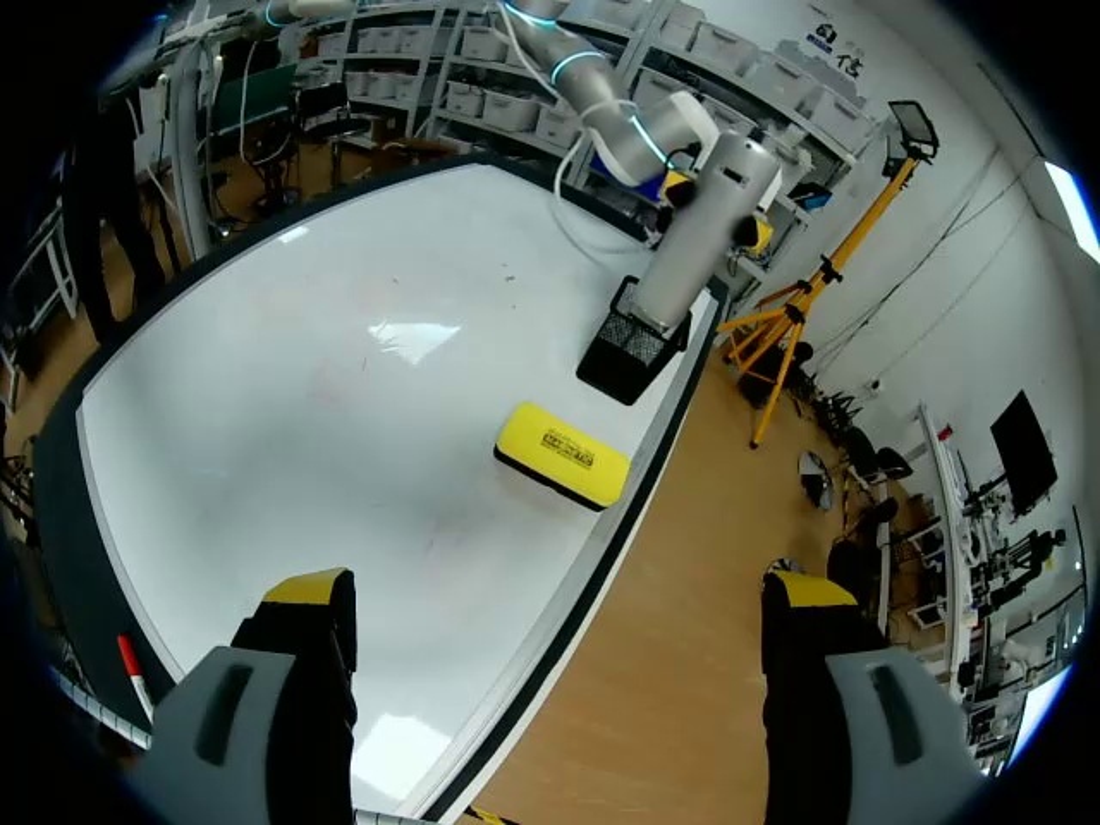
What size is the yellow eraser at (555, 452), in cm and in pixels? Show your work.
True size ≈ 11.0 cm
Opposite edges: (504, 425), (622, 489)
Size in pixels = √((622 − 504)² + (489 − 425)²) = 134 px
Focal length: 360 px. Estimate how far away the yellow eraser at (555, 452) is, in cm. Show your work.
Distance from the camera = focal length × true size ÷ size in pixels = 360 × 11.0 ÷ 134 = 29.6 cm
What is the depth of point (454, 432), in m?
0.302
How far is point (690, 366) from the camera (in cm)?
46.2
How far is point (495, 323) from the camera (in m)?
0.385
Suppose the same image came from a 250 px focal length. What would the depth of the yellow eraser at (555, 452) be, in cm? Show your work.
Distance from the camera = focal length × true size ÷ size in pixels = 250 × 11.0 ÷ 134 = 20.5 cm
